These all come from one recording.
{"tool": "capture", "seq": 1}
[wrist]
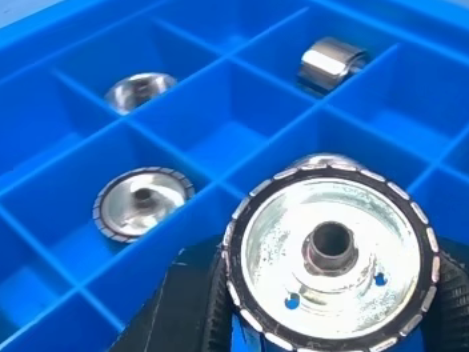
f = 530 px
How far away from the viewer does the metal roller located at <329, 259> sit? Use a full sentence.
Looking through the camera, the metal roller located at <329, 259> is about 8.2 cm away.
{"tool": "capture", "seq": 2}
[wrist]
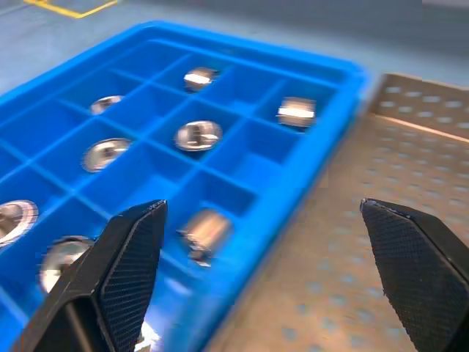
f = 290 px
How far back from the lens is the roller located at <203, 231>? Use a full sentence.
The camera is separated from the roller located at <203, 231> by 17.3 cm.
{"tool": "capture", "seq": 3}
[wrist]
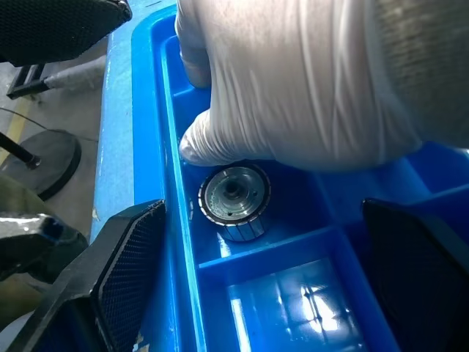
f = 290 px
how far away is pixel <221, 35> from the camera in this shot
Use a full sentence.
The distance from the camera to pixel <221, 35> comes out to 8.3 cm.
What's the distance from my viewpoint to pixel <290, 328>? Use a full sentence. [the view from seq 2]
The depth of pixel <290, 328> is 15.4 cm.
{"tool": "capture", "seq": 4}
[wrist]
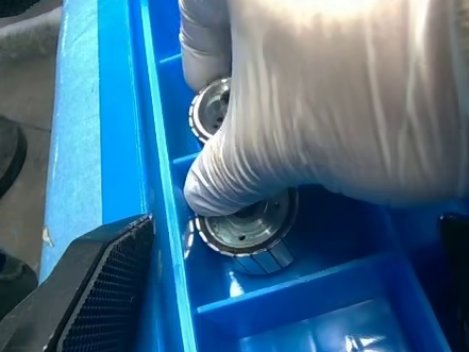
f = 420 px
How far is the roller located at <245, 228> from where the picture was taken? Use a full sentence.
Measured from the camera, the roller located at <245, 228> is 12.7 cm away.
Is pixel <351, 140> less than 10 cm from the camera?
Yes.
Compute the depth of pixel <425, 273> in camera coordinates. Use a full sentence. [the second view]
From the lens, pixel <425, 273> is about 6.9 cm away.
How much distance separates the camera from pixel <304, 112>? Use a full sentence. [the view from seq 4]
Judging by eye, pixel <304, 112> is 7.0 cm from the camera.
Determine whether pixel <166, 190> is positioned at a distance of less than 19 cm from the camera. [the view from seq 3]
Yes.
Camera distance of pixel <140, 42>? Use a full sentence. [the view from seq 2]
Measured from the camera, pixel <140, 42> is 29.7 cm away.
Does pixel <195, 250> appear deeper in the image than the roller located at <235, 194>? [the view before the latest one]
No.
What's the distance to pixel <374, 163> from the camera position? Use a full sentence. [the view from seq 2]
In camera coordinates, pixel <374, 163> has a depth of 22.9 cm.
